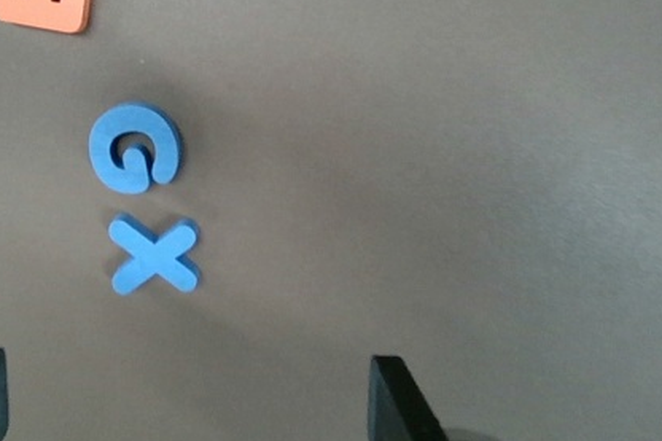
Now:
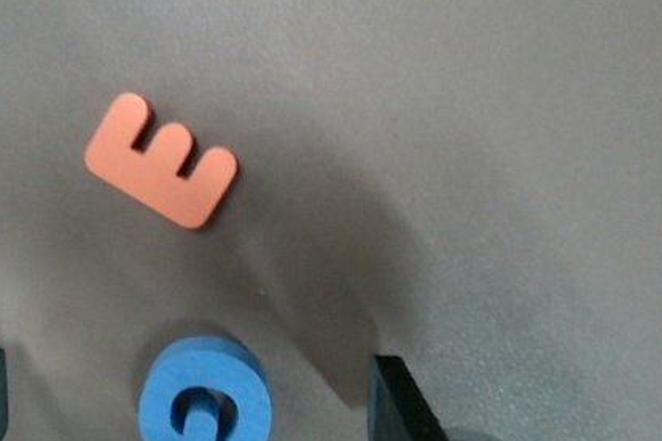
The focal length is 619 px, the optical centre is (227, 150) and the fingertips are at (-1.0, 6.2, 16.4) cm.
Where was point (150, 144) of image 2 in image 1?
out of view
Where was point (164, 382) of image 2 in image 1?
[98, 139]
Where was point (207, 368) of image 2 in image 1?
[122, 119]
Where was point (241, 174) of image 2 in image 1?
out of view
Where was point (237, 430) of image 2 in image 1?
[157, 153]
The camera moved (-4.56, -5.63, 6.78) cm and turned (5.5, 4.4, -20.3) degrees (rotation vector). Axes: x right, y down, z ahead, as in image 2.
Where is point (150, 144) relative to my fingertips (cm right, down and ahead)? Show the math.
Same point in image 1: out of view, so can't triangulate
Depth by eye ≈ 14.5 cm
Right of the camera = (x − centre x) × depth ÷ focal length = (150 − 227) × 14.5 ÷ 619 = -1.8 cm
Down from the camera = (y − centre y) × depth ÷ focal length = (144 − 150) × 14.5 ÷ 619 = -0.1 cm
Offset = (right, down, depth) − fingertips = (-1.8, -0.1, 14.5) − (-1.0, 6.2, 16.4) = (-0.8, -6.3, -1.9) cm
If I closed now, would that point be between the fingertips? no
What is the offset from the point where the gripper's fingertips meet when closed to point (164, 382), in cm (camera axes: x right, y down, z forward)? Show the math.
Same point in image 1: (98, 139)
Lens distortion: small
Without the rotation = (98, 139) rotated by (-5.5, -4.4, 20.3) degrees = (50, 144)
Disparity in y = 144 − 382 = -238 px
Pixels from centre = 144 − 150 = -6 px
Depth = (focal length × move down − pixels from centre × move ahead) ÷ disparity = (619 × (-5.63) − (-6) × 6.78) ÷ (-238) = (-3484.97 − (-40.68)) ÷ (-238) = -3444.29 ÷ (-238) = 14.5 cm
Right of the camera = (x − centre x) × depth ÷ focal length = (164 − 227) × 14.5 ÷ 619 = -1.5 cm
Down from the camera = (y − centre y) × depth ÷ focal length = (382 − 150) × 14.5 ÷ 619 = 5.4 cm
Offset = (right, down, depth) − fingertips = (-1.5, 5.4, 14.5) − (-1.0, 6.2, 16.4) = (-0.5, -0.8, -1.9) cm
If I closed now, would that point be between the fingertips? yes
